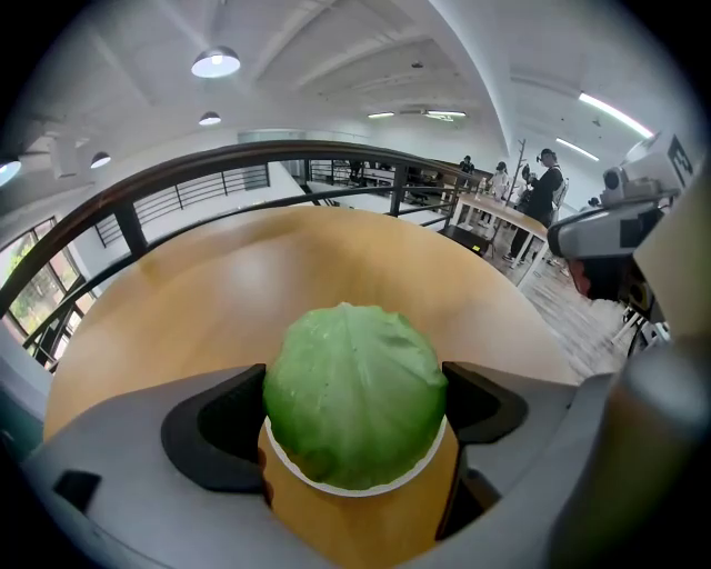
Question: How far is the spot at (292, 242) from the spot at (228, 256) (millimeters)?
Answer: Best guess: 136mm.

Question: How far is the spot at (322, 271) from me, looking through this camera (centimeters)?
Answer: 26.2cm.

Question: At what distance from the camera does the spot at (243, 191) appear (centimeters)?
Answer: It's roughly 448.5cm from the lens.

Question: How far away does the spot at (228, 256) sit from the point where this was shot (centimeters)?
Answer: The depth is 28.8cm.

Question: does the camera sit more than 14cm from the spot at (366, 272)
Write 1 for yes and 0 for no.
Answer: 1

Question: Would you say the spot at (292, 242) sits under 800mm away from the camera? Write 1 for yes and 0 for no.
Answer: 1

